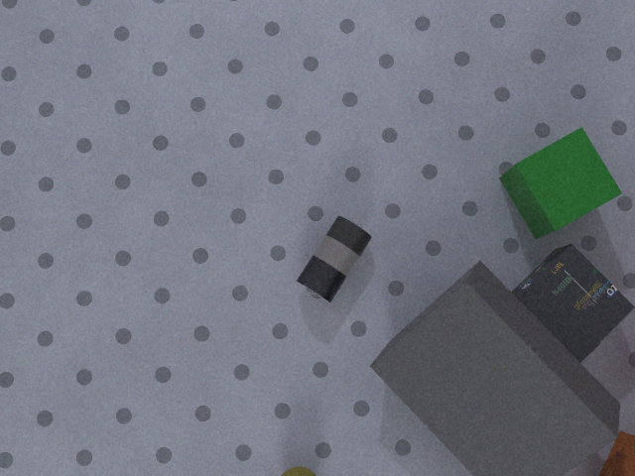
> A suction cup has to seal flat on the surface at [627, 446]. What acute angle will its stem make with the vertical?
90 degrees.
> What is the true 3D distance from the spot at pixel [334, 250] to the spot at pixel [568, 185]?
14.7 cm.
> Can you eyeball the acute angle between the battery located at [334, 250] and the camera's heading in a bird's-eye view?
37 degrees.
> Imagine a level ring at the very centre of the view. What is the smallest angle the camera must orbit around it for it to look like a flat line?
84 degrees.
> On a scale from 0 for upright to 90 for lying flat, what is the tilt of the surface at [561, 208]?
90 degrees.
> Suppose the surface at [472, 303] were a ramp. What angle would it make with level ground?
29 degrees.
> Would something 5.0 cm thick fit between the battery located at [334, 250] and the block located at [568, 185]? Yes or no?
Yes.
